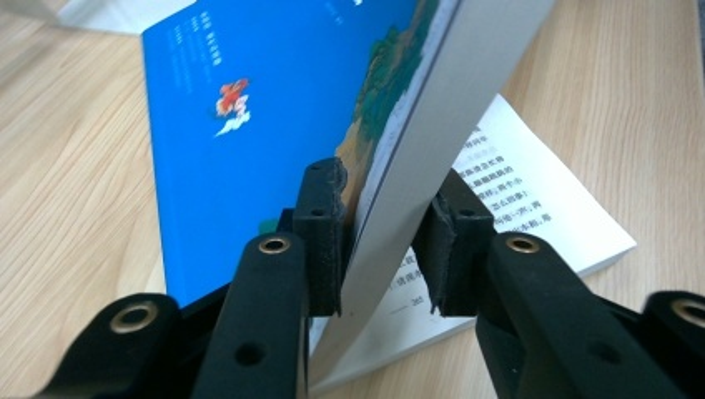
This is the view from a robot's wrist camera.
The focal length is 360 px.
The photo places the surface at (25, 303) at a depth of 0.177m.
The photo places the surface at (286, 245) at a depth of 0.074m.
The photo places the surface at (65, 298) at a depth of 0.176m.
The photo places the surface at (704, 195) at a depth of 0.156m.
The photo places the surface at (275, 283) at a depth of 0.063m.
